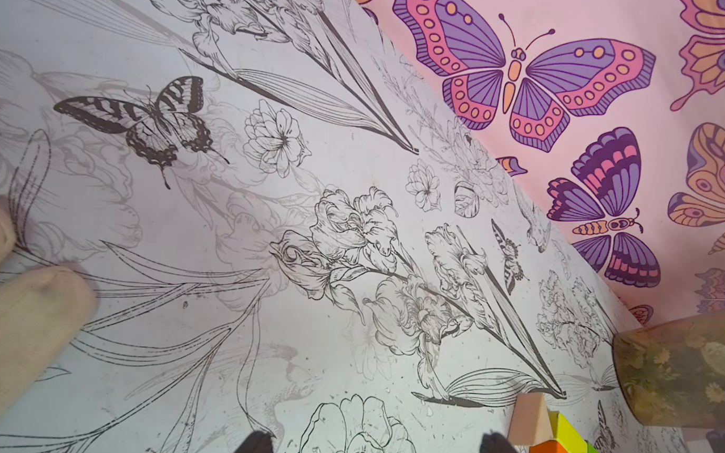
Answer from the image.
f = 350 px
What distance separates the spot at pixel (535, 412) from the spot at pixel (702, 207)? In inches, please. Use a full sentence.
The distance separating the spot at pixel (535, 412) and the spot at pixel (702, 207) is roughly 18.4 in.
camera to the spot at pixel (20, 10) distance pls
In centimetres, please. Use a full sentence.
The spot at pixel (20, 10) lies at roughly 22.0 cm from the camera.
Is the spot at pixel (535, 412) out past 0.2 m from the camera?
Yes.
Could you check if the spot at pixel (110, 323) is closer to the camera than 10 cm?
No.
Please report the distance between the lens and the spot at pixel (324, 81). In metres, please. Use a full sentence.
The range from the camera to the spot at pixel (324, 81) is 0.363 m.
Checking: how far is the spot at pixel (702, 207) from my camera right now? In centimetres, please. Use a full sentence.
From where the picture was taken, the spot at pixel (702, 207) is about 53.8 cm away.
